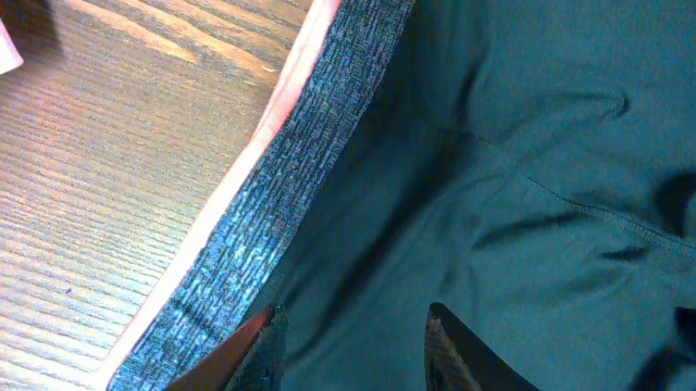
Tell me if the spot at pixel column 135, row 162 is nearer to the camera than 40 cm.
yes

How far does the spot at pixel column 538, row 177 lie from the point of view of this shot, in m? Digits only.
0.215

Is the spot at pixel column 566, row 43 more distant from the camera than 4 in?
yes

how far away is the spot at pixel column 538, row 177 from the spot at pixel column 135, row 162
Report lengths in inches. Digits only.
9.0

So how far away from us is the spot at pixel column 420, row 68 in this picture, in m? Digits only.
0.201

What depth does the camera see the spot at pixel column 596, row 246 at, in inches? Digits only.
8.5

